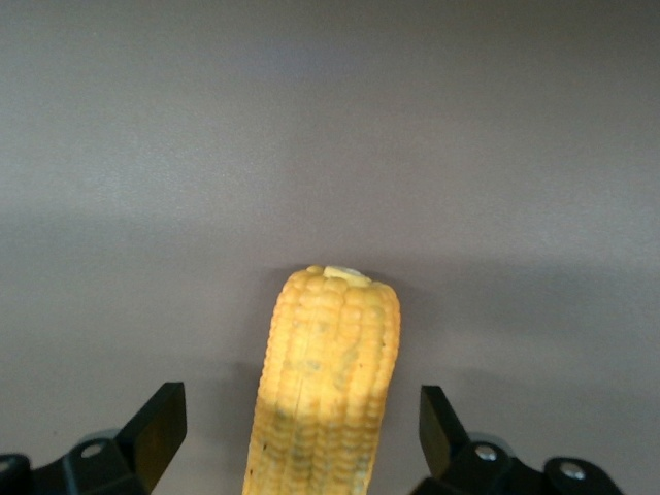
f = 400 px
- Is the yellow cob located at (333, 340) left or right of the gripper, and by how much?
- Close to 0.011 m to the right.
